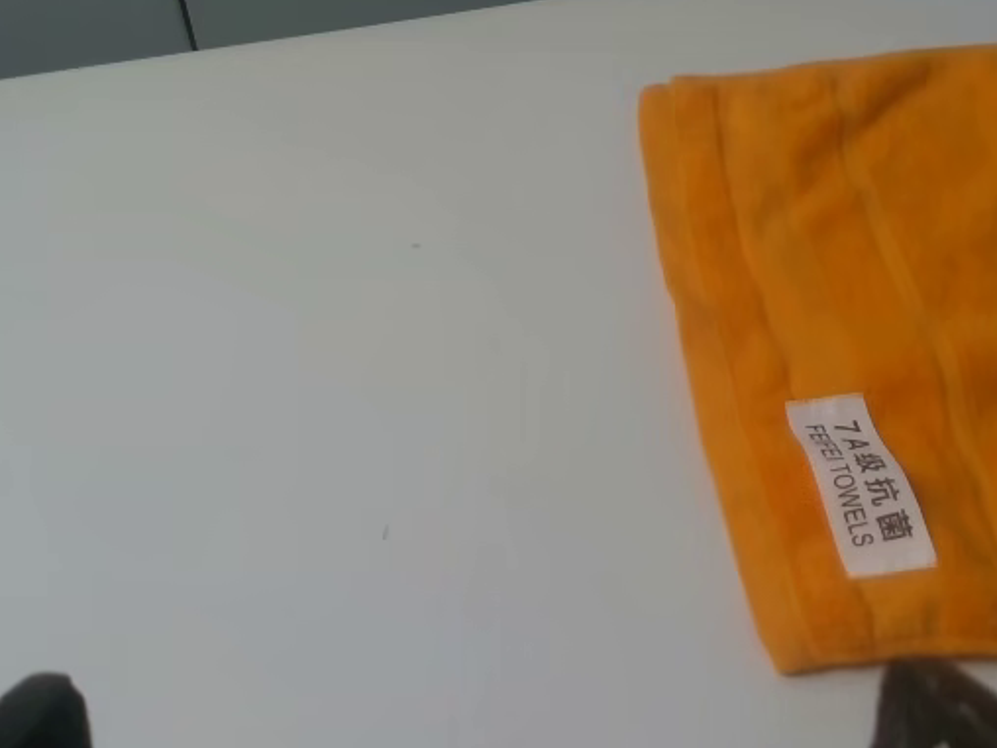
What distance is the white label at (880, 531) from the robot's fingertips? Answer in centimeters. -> 34.2
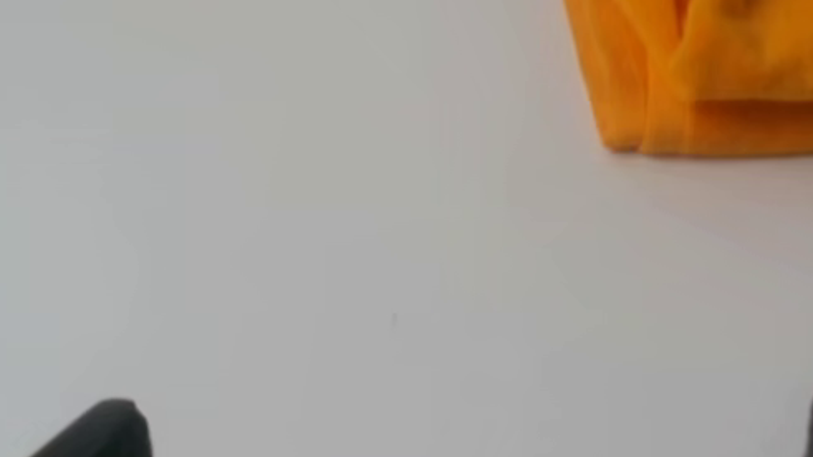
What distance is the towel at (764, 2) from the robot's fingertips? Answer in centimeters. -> 39.3
